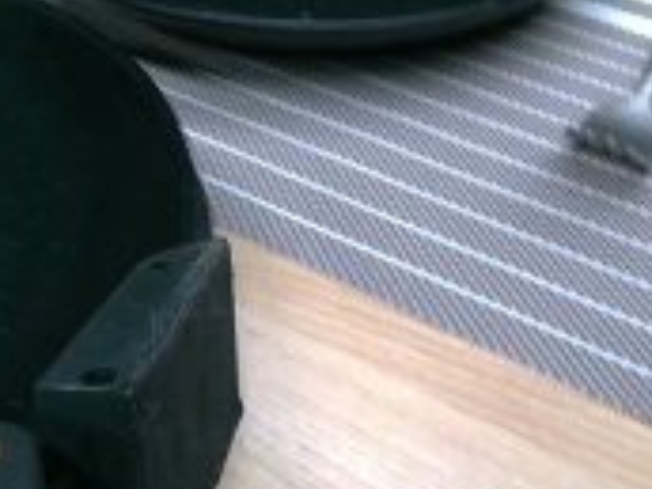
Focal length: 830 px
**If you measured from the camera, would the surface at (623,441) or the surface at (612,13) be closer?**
the surface at (623,441)

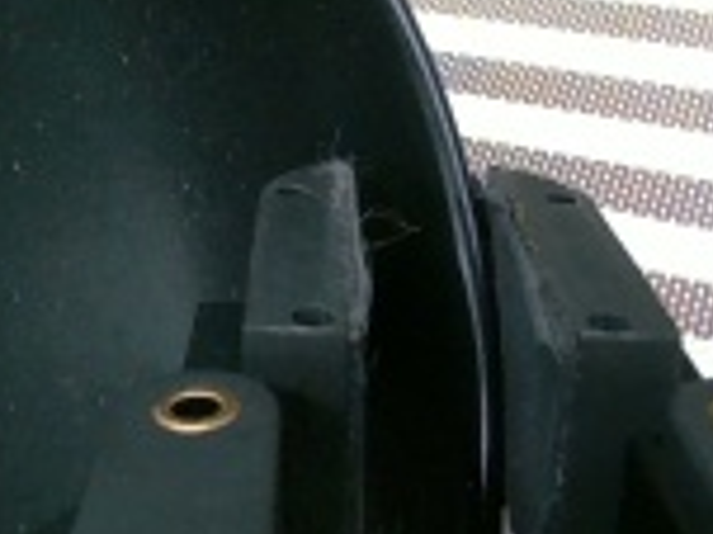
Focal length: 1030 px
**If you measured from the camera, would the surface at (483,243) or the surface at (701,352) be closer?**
the surface at (483,243)

